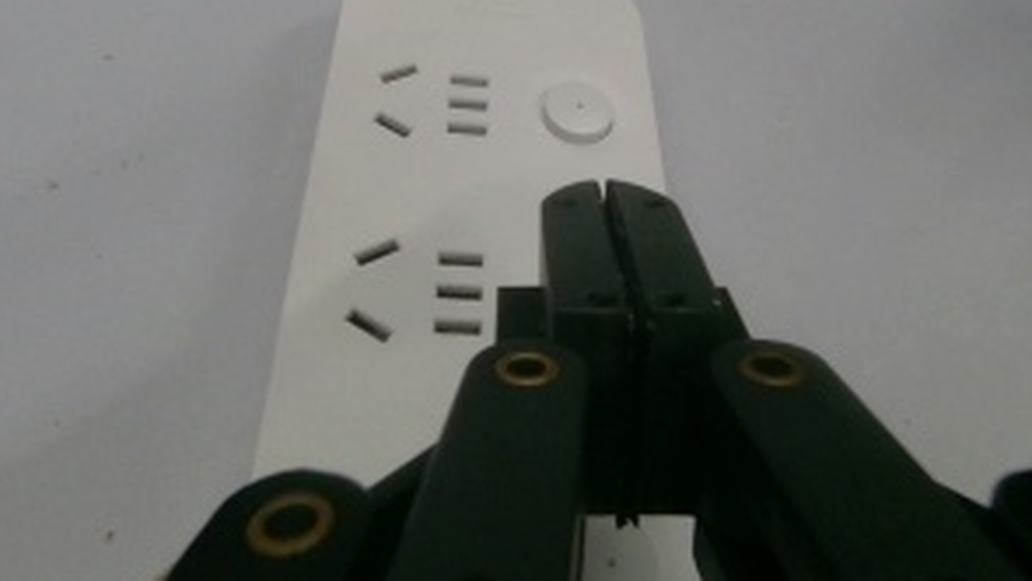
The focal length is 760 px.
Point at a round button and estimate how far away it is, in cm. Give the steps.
Pixel: (575, 110)
Endpoints: (543, 112), (613, 112)
Size in pixels = 613 - 543 = 70 px
Physical size ≈ 1.4 cm
Distance = focal length * physical size / size in pixels = 760 * 1.4 / 70 = 15.2 cm
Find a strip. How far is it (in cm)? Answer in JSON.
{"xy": [474, 159], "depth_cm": 14.4}
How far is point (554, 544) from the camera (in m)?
0.052
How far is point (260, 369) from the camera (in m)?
0.146
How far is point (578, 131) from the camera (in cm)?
14.9
